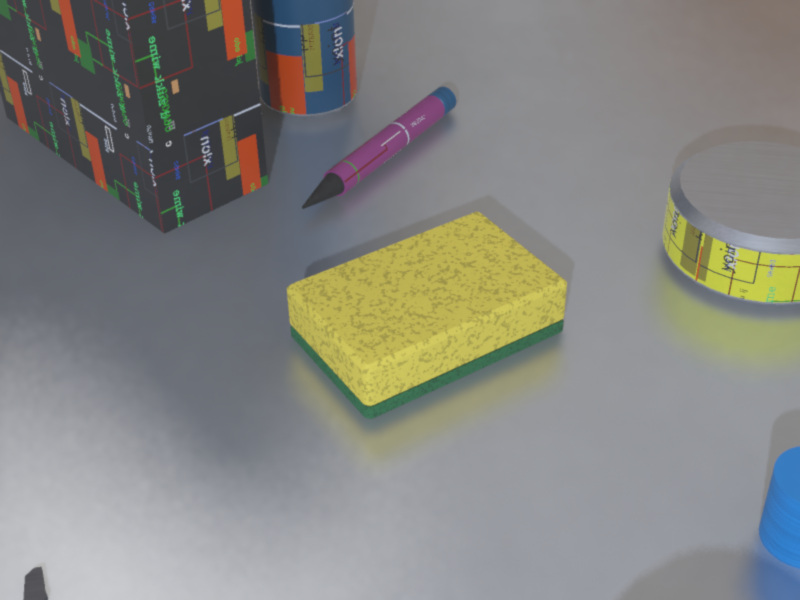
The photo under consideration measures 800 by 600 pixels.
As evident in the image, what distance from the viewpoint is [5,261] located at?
1.800 ft

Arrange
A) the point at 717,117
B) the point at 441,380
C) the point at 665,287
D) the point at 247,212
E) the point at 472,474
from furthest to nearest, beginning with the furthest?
the point at 717,117 → the point at 247,212 → the point at 665,287 → the point at 441,380 → the point at 472,474

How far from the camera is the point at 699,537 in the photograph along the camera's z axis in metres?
0.416

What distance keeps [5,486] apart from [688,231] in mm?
293

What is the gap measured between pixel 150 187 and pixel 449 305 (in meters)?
0.163

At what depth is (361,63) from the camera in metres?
0.693

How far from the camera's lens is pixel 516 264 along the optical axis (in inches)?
19.49

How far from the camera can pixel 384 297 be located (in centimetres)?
47.9

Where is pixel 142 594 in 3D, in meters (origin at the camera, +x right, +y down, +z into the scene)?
(-0.086, 0.098, 0.401)

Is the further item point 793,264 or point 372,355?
point 793,264

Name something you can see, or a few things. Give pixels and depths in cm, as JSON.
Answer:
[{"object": "marker", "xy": [383, 146], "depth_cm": 59.9}]

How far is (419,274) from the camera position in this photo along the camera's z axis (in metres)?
0.491

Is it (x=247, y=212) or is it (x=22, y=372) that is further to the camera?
(x=247, y=212)

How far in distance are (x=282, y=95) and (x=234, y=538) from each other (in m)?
0.288

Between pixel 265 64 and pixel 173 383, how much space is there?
21.6 centimetres

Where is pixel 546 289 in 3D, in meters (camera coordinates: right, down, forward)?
(0.059, -0.004, 0.483)

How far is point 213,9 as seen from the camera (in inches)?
20.59

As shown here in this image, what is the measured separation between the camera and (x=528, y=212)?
0.572 metres
